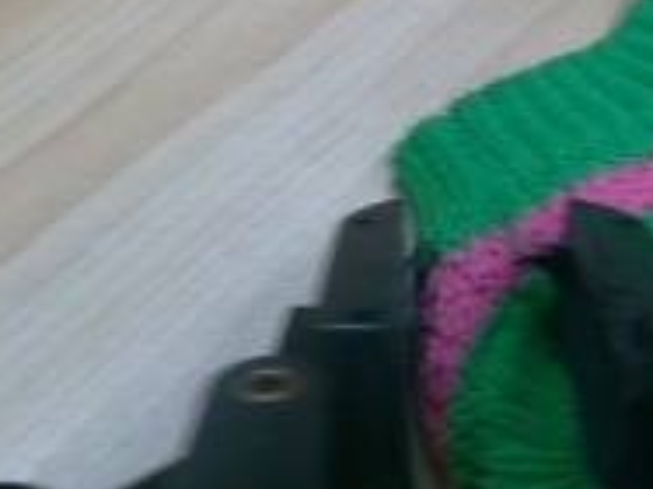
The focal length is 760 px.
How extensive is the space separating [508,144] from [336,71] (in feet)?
0.122

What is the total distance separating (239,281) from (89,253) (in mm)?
23

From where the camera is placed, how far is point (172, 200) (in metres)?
0.123

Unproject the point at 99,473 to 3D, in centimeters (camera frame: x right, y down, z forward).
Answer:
(-3.0, 3.1, 10.5)

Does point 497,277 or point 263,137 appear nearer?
point 497,277

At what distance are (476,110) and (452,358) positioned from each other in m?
0.048

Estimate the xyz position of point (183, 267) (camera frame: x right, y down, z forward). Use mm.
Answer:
(-21, 4, 118)

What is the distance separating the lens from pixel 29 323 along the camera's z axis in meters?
0.115

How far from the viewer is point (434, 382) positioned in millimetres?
91

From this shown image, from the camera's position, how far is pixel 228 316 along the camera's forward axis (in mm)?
114

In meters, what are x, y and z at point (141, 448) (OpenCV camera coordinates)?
(-0.025, 0.028, 0.106)

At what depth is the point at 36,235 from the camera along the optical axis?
0.398 feet

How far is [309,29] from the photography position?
0.448 ft

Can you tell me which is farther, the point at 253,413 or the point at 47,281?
the point at 47,281

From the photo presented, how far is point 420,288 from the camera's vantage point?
9.7 cm

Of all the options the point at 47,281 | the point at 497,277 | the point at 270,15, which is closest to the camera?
the point at 497,277

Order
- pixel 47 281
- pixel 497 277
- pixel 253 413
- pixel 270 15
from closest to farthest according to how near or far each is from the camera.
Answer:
pixel 253 413, pixel 497 277, pixel 47 281, pixel 270 15

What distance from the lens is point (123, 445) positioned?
10.6cm

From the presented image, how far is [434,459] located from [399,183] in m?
0.047

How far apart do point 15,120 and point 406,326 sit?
0.267 feet

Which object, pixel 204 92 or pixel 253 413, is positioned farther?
pixel 204 92

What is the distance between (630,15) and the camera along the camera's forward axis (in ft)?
0.423

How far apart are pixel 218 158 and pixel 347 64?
0.092 feet
